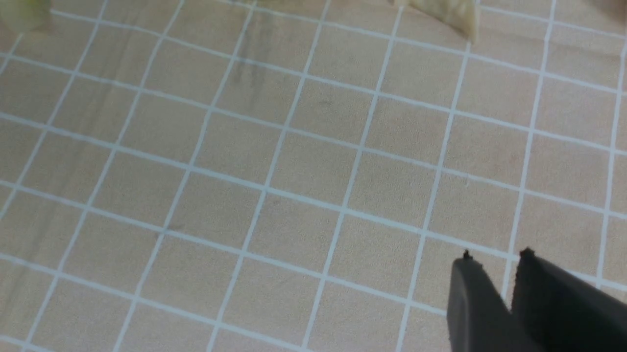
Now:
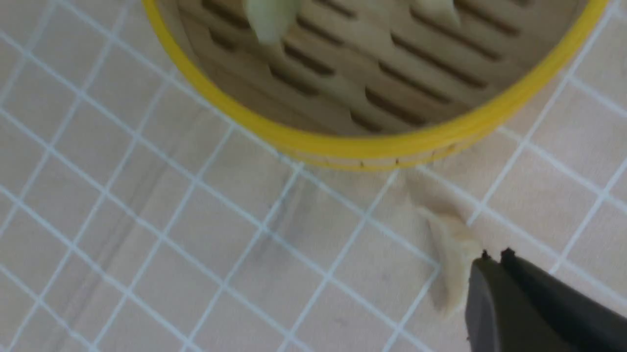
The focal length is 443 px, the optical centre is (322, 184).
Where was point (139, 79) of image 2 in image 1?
out of view
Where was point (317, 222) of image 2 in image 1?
[281, 38]
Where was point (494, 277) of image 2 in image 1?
on the gripper
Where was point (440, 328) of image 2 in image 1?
[408, 83]
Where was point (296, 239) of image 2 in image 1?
[266, 57]
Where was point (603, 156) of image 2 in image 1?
out of view
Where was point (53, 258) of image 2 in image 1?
[27, 145]
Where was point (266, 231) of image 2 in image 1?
[238, 59]
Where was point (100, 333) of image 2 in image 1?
[93, 196]
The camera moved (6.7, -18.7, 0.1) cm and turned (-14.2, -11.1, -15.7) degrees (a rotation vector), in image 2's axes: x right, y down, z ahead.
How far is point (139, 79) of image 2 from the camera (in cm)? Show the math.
Match in image 1: out of view, so can't triangulate
Estimated depth ≈ 28.6 cm
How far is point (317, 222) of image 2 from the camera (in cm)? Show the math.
Match in image 1: (281, 38)
Lens distortion: small
With the camera's turn undone = (281, 38) rotated by (14.2, 11.1, 15.7) degrees = (430, -93)
Shift in y = -93 − 222 = -315 px
Pixels from centre = -93 − 184 = -277 px
Depth = (focal length × move down − pixels from centre × move ahead) / shift = (443 × (-18.7) − (-277) × 0.1) / (-315) = (-8284.1 − (-27.7)) / (-315) = -8256.4 / (-315) = 26.2 cm
